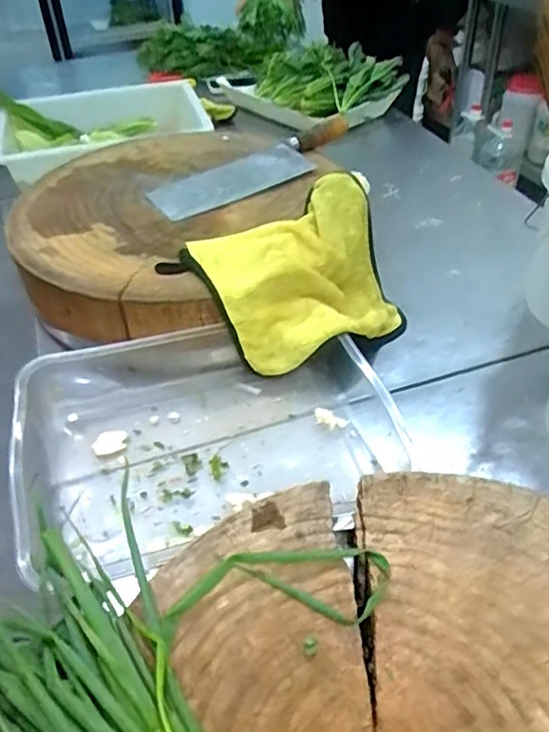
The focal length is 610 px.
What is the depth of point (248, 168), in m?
0.836
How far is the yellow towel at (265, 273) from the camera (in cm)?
71.1
